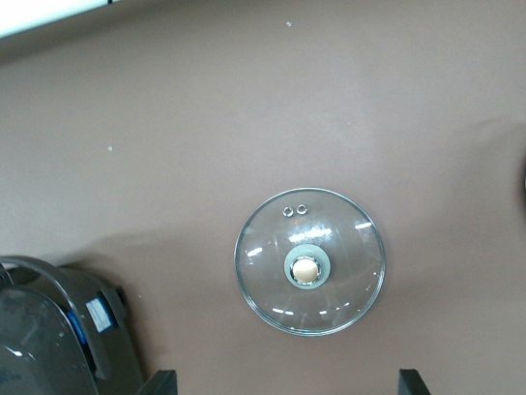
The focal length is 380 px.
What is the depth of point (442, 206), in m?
0.57
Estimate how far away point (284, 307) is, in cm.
60.7
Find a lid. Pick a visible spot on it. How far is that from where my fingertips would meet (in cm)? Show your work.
Where the fingertips would meet: at (288, 378), depth: about 16.4 cm
Lid: at (310, 251), depth: about 56.5 cm
Forward = object depth - fingertip depth = 56.5 - 16.4 = 40.1 cm
Right of the fingertips: about 0.8 cm
Down from the fingertips: about -4.0 cm
Total distance = sqrt(forward^2 + right^2 + down^2) = sqrt(40.1^2 + 0.8^2 + (-4.0)^2) = 40.3 cm
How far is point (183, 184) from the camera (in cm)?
58.9
